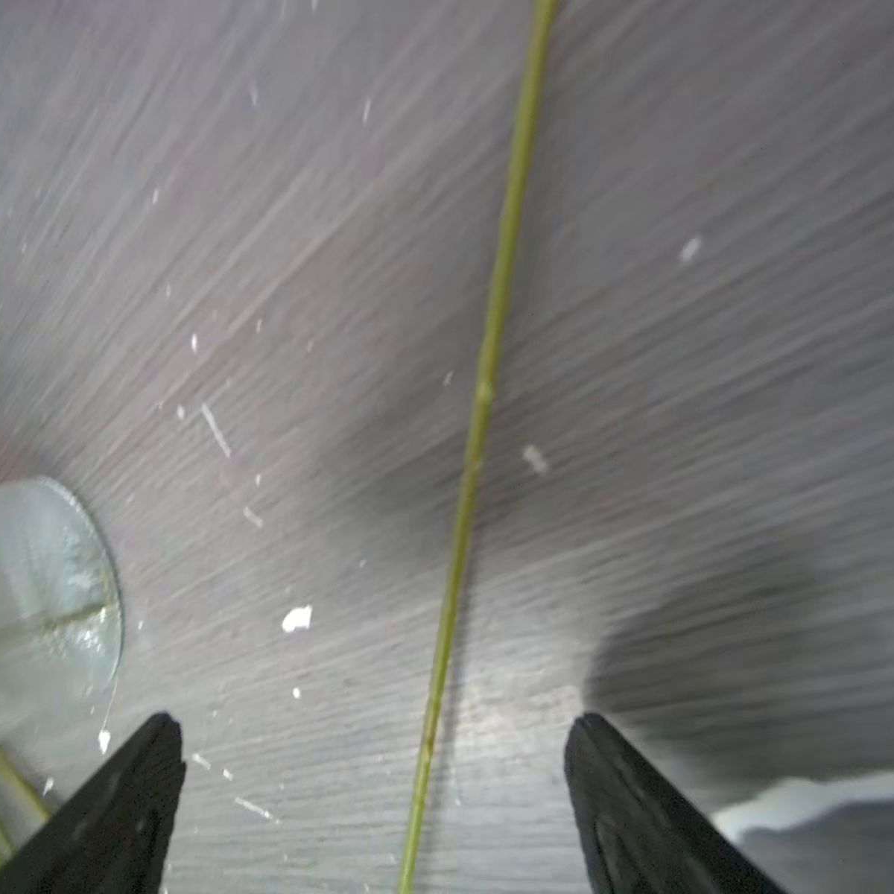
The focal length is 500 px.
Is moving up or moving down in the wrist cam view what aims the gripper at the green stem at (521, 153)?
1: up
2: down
1
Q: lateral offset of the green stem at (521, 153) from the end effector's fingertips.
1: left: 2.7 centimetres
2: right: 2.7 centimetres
2
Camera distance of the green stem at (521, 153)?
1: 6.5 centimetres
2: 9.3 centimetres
2
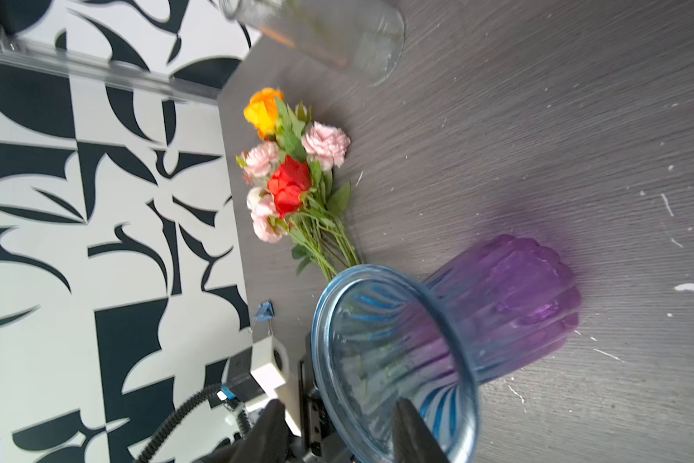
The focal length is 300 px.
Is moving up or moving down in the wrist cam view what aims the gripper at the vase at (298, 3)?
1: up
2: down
1
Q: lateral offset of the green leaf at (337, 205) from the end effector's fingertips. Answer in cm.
left: 0.7 centimetres
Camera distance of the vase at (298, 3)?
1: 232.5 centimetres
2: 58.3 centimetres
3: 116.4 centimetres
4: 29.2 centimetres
4
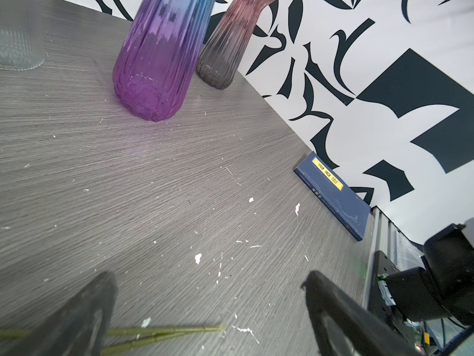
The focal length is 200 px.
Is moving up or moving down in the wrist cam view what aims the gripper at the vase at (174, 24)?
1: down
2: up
2
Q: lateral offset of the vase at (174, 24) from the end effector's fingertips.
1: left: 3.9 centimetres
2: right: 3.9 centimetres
1
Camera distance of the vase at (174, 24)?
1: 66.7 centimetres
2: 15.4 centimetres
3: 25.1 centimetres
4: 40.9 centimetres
3
